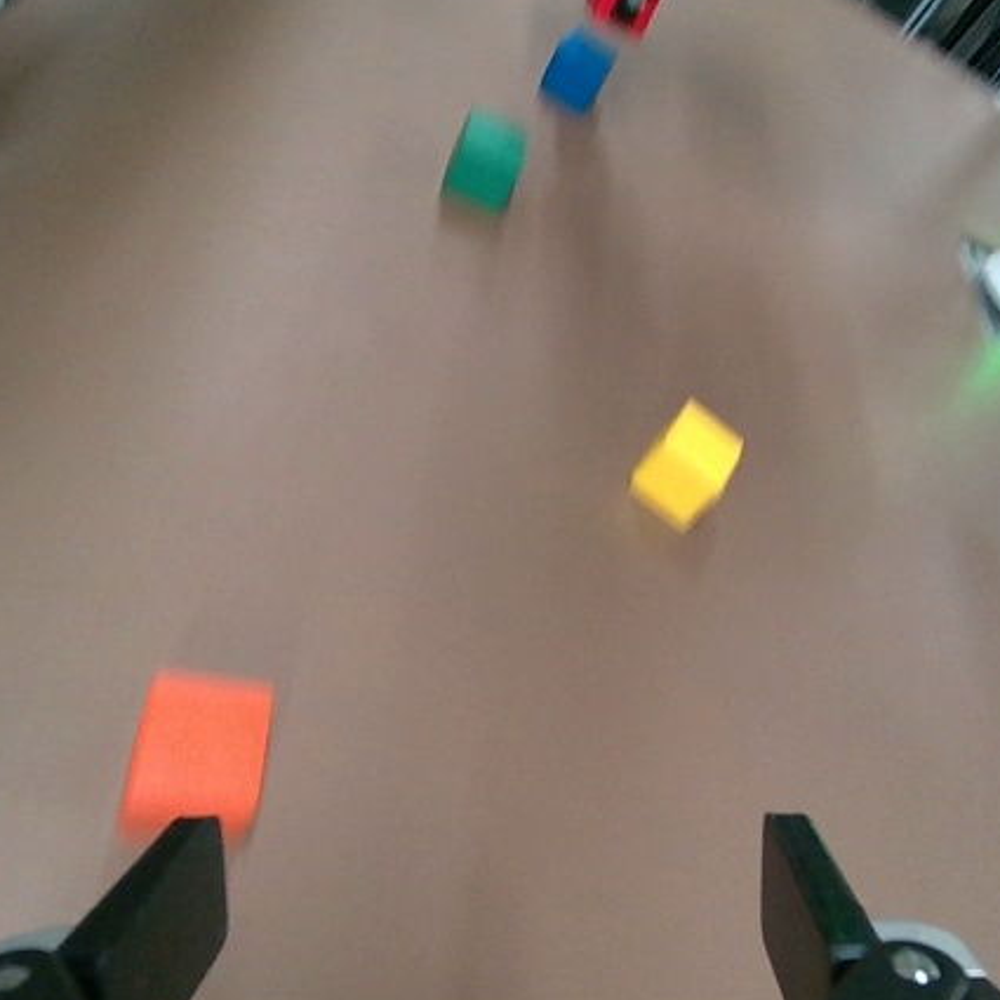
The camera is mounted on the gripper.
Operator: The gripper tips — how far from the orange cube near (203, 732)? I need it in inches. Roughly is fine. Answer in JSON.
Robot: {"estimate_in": 10}
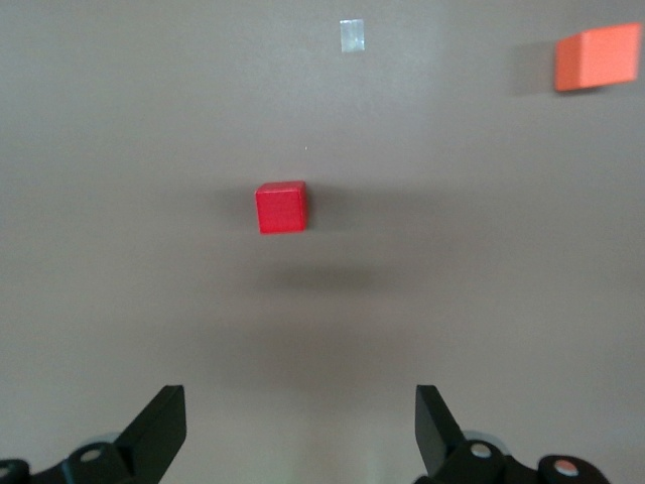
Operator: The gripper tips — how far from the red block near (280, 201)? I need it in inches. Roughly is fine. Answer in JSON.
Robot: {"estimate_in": 11}
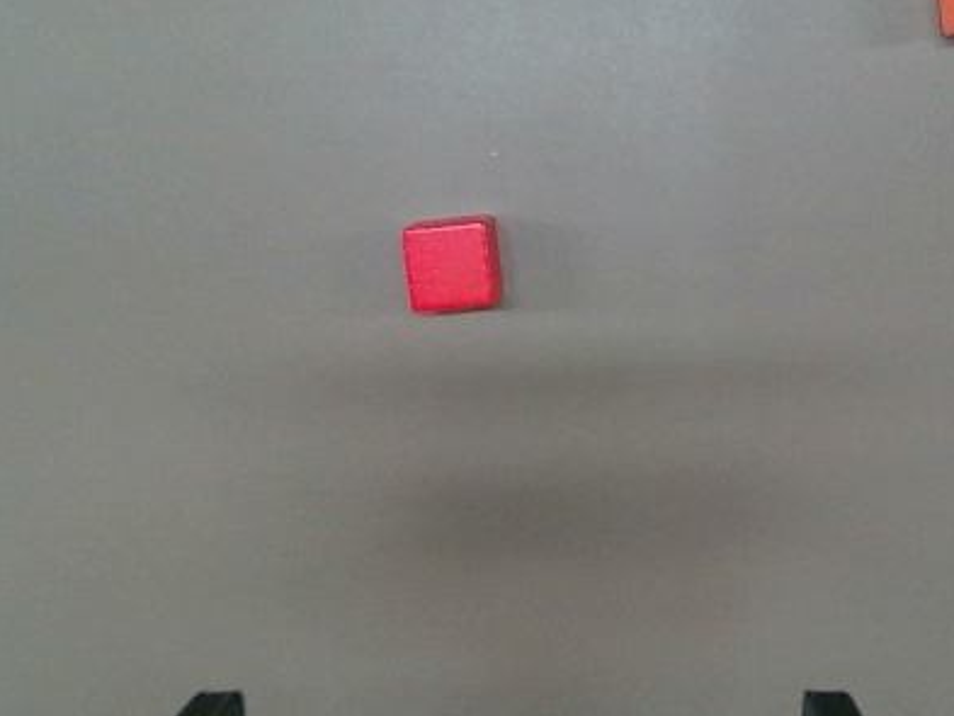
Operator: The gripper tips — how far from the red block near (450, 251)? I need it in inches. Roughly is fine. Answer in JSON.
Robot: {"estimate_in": 16}
